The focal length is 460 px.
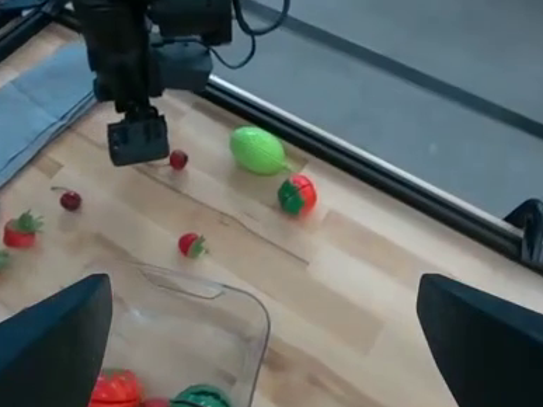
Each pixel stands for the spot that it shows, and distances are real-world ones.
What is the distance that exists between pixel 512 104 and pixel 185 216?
168.6 centimetres

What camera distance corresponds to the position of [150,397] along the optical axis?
42.2cm

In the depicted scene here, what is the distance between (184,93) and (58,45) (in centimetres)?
21.3

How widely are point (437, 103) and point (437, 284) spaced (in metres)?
1.834

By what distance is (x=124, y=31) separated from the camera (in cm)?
37.5

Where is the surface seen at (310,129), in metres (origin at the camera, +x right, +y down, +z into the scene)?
(0.048, -0.092, 0.584)

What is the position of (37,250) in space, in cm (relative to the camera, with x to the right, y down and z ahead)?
(-26.2, 5.2, 49.0)

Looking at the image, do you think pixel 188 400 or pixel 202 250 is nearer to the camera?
pixel 188 400

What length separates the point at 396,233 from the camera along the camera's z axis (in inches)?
20.92

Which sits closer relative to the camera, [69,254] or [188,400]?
[188,400]

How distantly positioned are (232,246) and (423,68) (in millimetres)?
1628

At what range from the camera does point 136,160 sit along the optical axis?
1.398ft

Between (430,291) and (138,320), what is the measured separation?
407 mm

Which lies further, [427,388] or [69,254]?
[69,254]

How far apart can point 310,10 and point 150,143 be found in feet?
5.908

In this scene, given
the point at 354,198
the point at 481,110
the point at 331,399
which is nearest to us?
the point at 331,399

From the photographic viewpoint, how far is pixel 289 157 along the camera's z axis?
0.574 meters

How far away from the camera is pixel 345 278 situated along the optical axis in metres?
0.501

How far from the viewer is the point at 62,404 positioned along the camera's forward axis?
3.02 inches

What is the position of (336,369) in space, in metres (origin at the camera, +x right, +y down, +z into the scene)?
(0.063, 0.164, 0.453)

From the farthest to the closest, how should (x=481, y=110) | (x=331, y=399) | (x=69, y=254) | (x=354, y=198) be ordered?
(x=481, y=110) → (x=354, y=198) → (x=69, y=254) → (x=331, y=399)

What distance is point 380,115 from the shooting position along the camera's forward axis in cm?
174.4

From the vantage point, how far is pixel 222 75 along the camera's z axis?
180.7 centimetres
